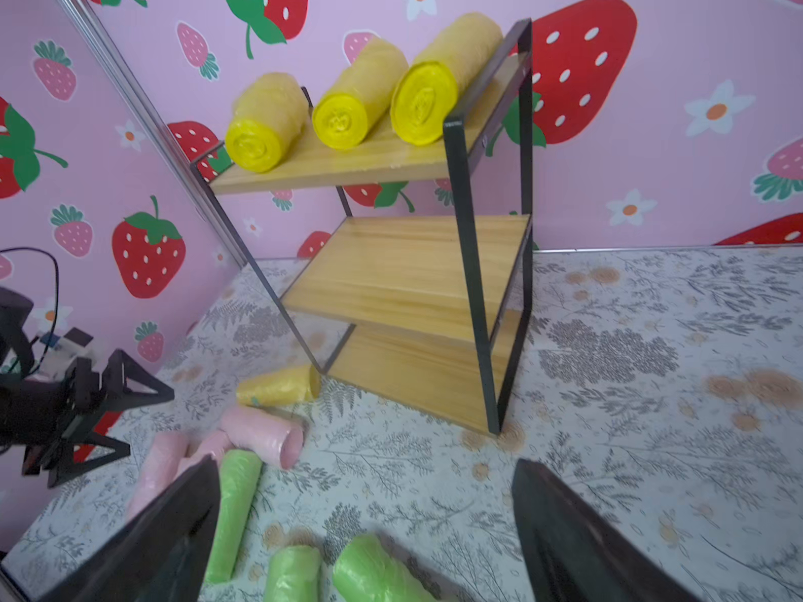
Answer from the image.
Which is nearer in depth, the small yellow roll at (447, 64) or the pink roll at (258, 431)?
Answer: the small yellow roll
